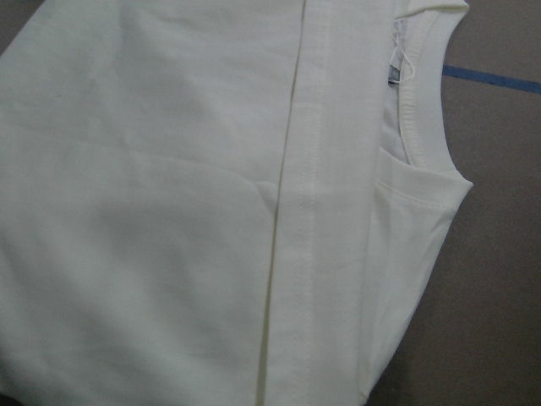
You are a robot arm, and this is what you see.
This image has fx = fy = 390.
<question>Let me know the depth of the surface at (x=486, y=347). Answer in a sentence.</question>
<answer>The estimated depth of the surface at (x=486, y=347) from the camera is 19.2 centimeters.</answer>
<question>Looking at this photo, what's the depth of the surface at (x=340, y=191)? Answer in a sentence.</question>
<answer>The camera is separated from the surface at (x=340, y=191) by 22.7 centimeters.</answer>
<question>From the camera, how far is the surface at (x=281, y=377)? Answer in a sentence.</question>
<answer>The estimated depth of the surface at (x=281, y=377) from the camera is 18.2 centimeters.</answer>
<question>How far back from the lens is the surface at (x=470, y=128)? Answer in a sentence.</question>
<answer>From where the picture was taken, the surface at (x=470, y=128) is about 25.5 centimeters away.</answer>
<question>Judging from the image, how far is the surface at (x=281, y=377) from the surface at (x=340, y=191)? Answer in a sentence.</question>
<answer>The distance from the surface at (x=281, y=377) to the surface at (x=340, y=191) is 10.5 centimeters.</answer>
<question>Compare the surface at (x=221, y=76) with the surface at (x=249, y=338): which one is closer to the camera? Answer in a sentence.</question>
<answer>Of the surface at (x=249, y=338) and the surface at (x=221, y=76), the one nearer the lens is the surface at (x=249, y=338).</answer>
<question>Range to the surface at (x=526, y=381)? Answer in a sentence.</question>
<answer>The range from the camera to the surface at (x=526, y=381) is 18.5 centimeters.</answer>
